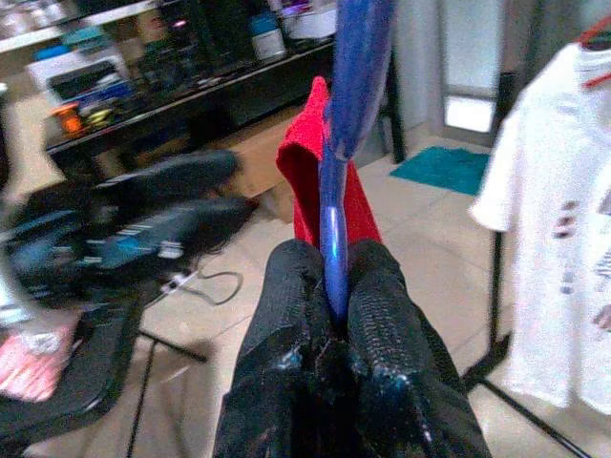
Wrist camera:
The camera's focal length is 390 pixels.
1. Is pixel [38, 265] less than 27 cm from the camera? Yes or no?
yes
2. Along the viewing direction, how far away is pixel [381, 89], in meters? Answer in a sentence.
Pixel [381, 89] sits 0.060 m from the camera.
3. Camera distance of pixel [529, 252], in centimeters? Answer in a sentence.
The camera is separated from pixel [529, 252] by 56.8 cm.
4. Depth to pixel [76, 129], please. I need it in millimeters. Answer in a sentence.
The z-distance from the camera to pixel [76, 129] is 1258 mm.
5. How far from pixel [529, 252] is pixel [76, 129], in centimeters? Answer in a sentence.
Going straight from pixel [76, 129] to pixel [529, 252] covers 132.5 cm.
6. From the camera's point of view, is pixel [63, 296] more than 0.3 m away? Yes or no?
no
